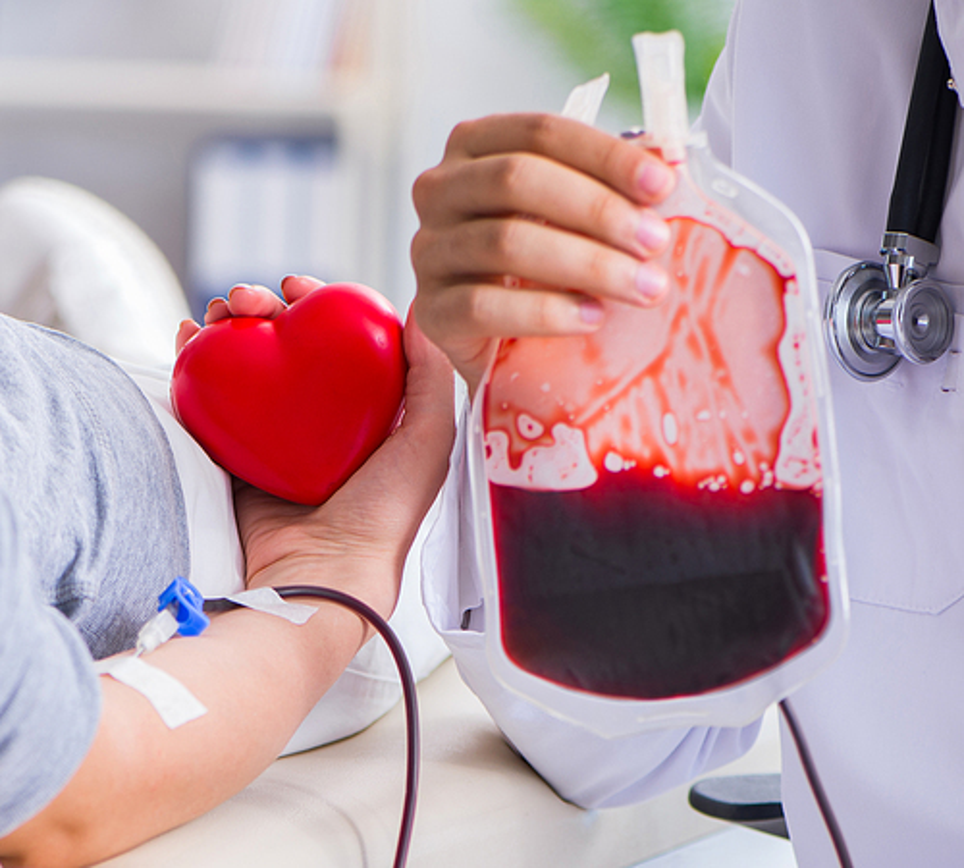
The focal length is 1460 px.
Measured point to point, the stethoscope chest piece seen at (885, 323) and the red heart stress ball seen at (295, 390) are 21.3 centimetres apart.
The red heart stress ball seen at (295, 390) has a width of 6.9 centimetres.
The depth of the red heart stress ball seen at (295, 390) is 54.4 centimetres.
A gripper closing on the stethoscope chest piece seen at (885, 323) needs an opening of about 4.3 centimetres.
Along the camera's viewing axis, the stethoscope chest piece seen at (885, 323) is 47.5 centimetres out.
